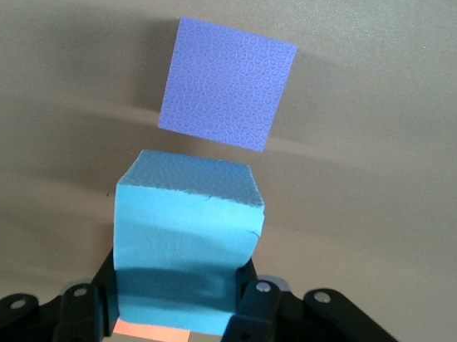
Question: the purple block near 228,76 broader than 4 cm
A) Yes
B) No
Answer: A

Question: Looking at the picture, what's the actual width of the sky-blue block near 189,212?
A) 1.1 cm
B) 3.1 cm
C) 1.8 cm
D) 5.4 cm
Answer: D

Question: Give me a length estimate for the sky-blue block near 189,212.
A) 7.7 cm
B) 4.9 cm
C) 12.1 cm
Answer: A

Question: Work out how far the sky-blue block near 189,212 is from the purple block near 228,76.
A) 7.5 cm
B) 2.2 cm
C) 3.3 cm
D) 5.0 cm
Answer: A

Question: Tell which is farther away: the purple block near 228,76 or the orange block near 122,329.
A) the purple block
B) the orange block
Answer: B

